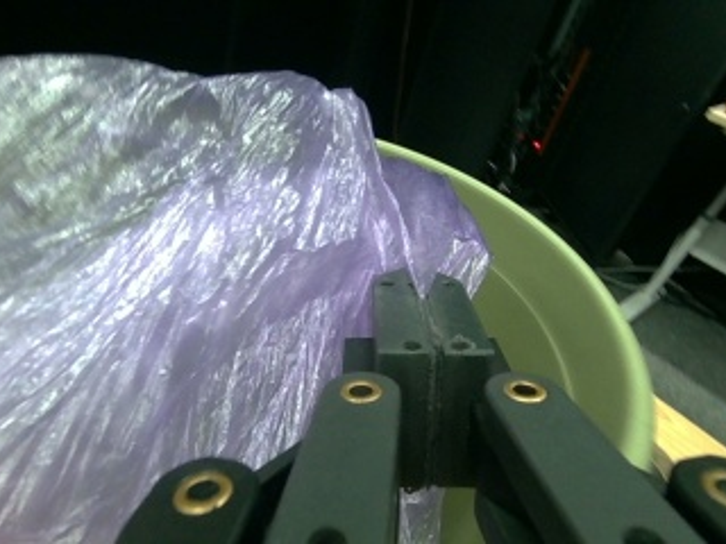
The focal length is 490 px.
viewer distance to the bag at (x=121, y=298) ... 14 cm
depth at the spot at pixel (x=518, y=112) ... 185 cm
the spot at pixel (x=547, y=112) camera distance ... 197 cm
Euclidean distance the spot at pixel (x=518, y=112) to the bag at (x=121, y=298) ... 193 cm
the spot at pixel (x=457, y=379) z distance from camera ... 8 cm
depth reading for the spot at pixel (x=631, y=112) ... 162 cm
